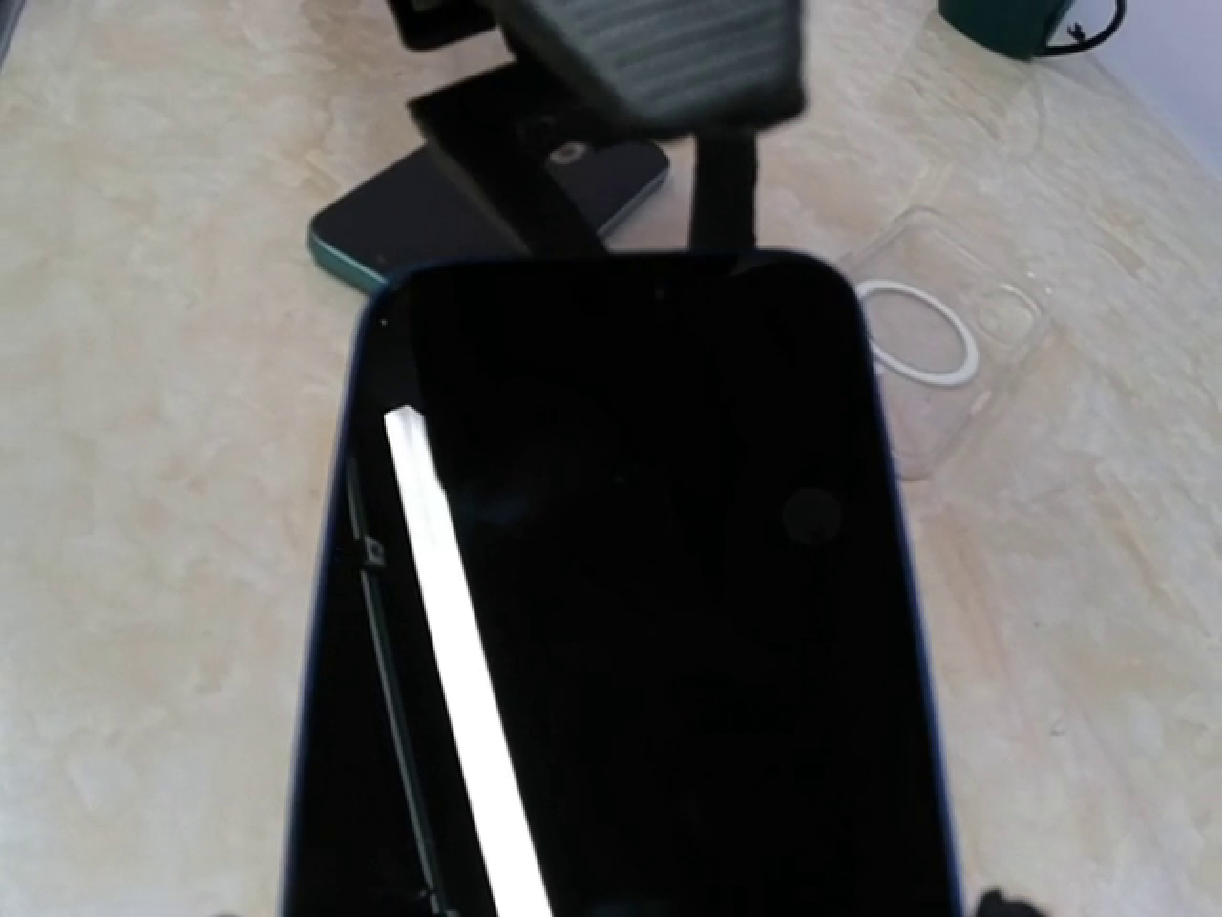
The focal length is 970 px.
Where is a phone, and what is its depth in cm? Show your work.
Pixel: (617, 549)
Edges: (319, 584), (911, 584)
Size in the image = 911 − 319 = 592 px
True size ≈ 6.9 cm
Depth = focal length × true size ÷ size in the image = 970 × 6.9 ÷ 592 = 11.3 cm
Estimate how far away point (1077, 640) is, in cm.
28.0
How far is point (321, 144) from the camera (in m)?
0.333
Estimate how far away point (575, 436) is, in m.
0.125
